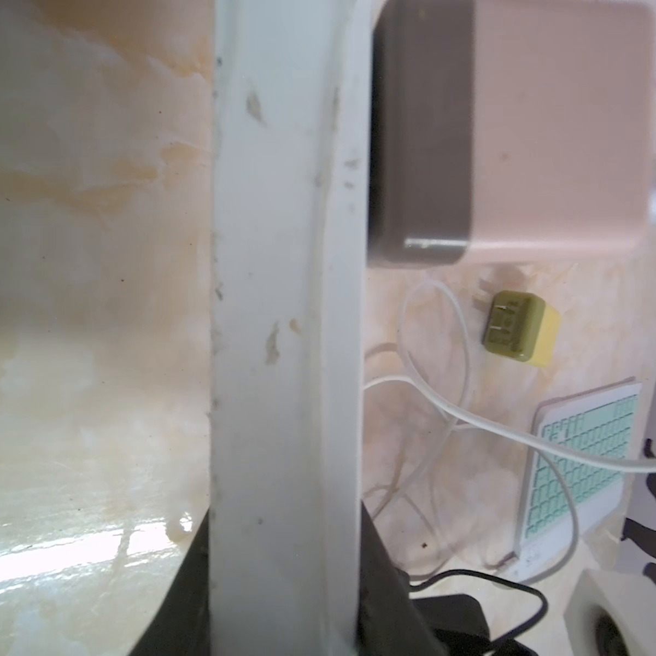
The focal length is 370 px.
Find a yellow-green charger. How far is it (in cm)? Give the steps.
Pixel: (517, 327)
Endpoints: (487, 318), (556, 336)
Span in pixels = √((556 − 487)² + (336 − 318)²) = 71 px
Real span ≈ 4.9 cm
Distance = focal length × real span / span in pixels = 370 × 4.9 / 71 = 25.5 cm
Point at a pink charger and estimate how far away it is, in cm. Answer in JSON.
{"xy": [546, 124], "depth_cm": 6.0}
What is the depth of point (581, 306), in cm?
33.5
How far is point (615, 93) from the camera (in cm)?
6.1
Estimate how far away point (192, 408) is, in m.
0.149
